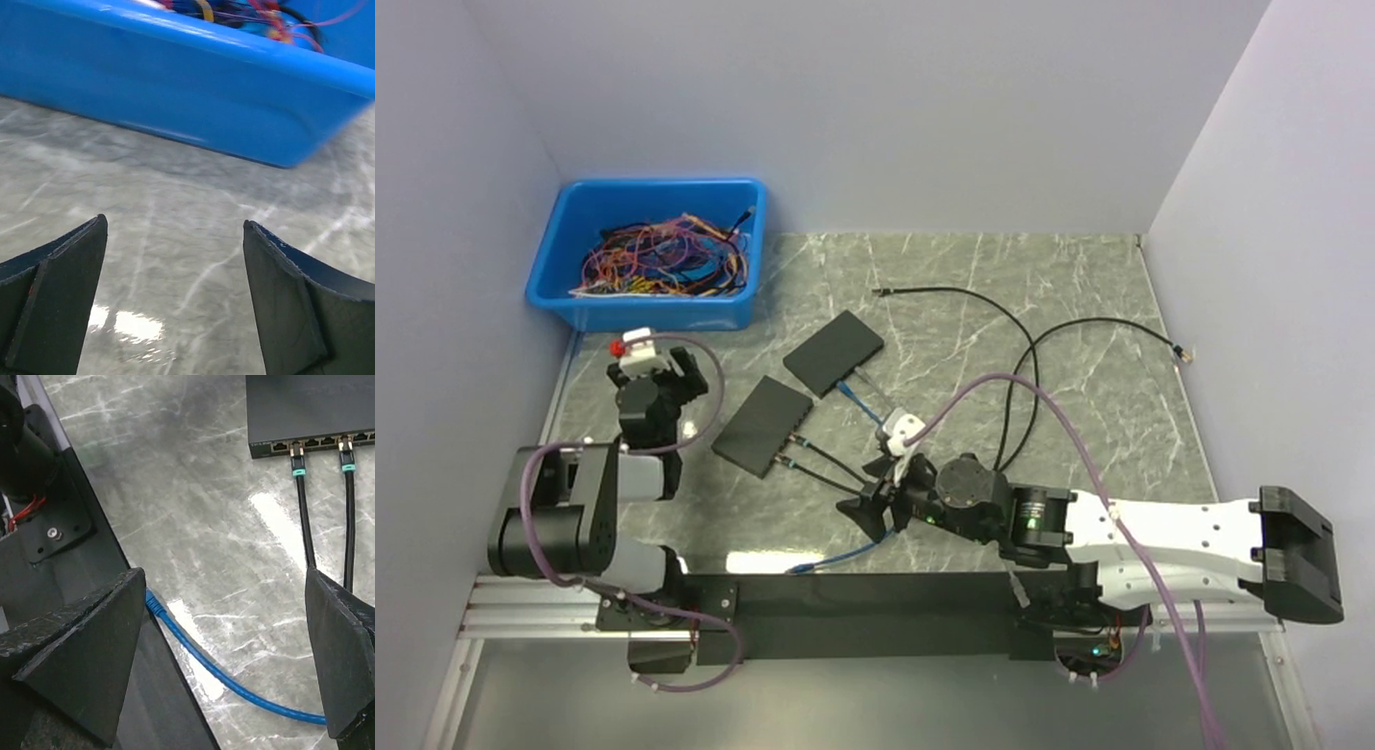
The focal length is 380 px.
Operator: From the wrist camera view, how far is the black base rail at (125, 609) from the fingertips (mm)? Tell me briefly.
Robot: approx 41 millimeters
